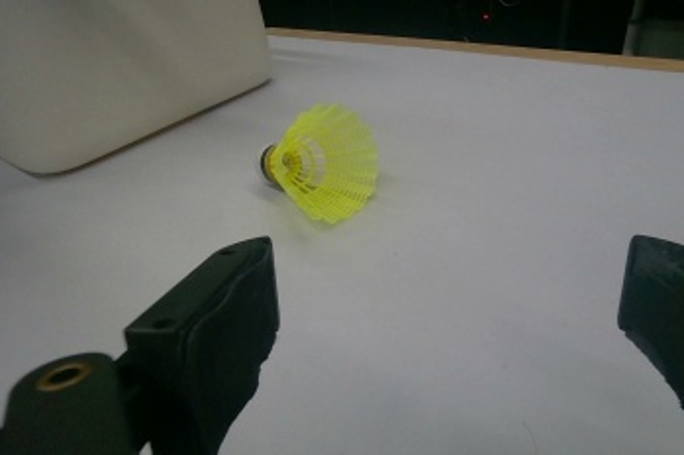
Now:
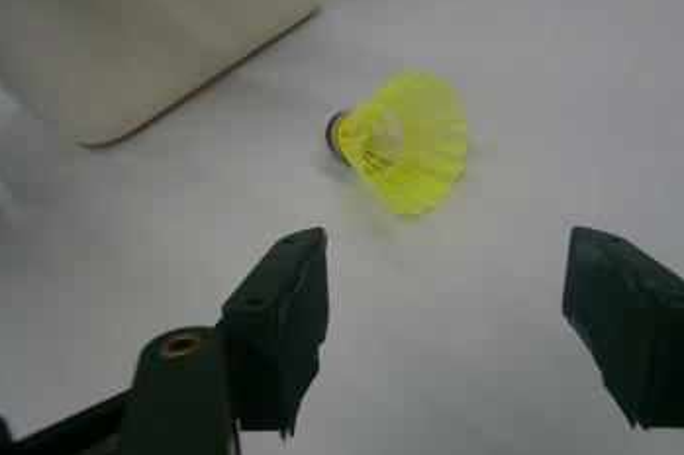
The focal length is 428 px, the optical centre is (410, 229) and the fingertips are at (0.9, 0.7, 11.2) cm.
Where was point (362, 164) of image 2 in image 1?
[292, 188]
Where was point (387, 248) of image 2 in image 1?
[306, 250]
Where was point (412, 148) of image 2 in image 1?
[334, 175]
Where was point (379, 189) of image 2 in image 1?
[301, 202]
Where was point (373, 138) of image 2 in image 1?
[302, 167]
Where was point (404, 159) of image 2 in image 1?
[327, 184]
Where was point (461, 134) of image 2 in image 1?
[374, 162]
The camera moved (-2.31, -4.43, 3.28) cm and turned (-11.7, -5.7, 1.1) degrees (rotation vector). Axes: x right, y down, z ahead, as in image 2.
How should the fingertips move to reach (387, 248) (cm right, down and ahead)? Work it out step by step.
Match in image 1: (306, 250)
Lens distortion: small
Without the rotation = (306, 250) rotated by (11.7, 5.7, -1.1) degrees = (349, 164)
Disparity in y = 164 - 248 = -84 px
Pixels from centre = 164 - 229 = -65 px
Depth = (focal length × move down - pixels from centre × move ahead) / disparity = (428 × (-4.43) - (-65) × 3.28) / (-84) = (-1896.04 - (-213.2)) / (-84) = -1682.84 / (-84) = 20.0 cm
Right of the camera = (x - centre x) × depth / focal length = (387 - 410) × 20.0 / 428 = -1.1 cm
Down from the camera = (y - centre y) × depth / focal length = (248 - 229) × 20.0 / 428 = 0.9 cm
Offset = (right, down, depth) - fingertips = (-1.1, 0.9, 20.0) - (0.9, 0.7, 11.2) = (-2.0, 0.2, 8.8) cm
Between the fingers? no
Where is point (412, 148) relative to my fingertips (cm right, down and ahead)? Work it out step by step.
Match in image 1: (334, 175)
Lens distortion: small
Without the rotation = (334, 175) rotated by (11.7, 5.7, -1.1) degrees = (373, 85)
Disparity in y = 85 - 148 = -63 px
Pixels from centre = 85 - 229 = -144 px
Depth = (focal length × move down - pixels from centre × move ahead) / disparity = (428 × (-4.43) - (-144) × 3.28) / (-63) = (-1896.04 - (-472.32)) / (-63) = -1423.72 / (-63) = 22.6 cm
Right of the camera = (x - centre x) × depth / focal length = (412 - 410) × 22.6 / 428 = 0.1 cm
Down from the camera = (y - centre y) × depth / focal length = (148 - 229) × 22.6 / 428 = -4.3 cm
Offset = (right, down, depth) - fingertips = (0.1, -4.3, 22.6) - (0.9, 0.7, 11.2) = (-0.8, -5.0, 11.4) cm
Between the fingers? no
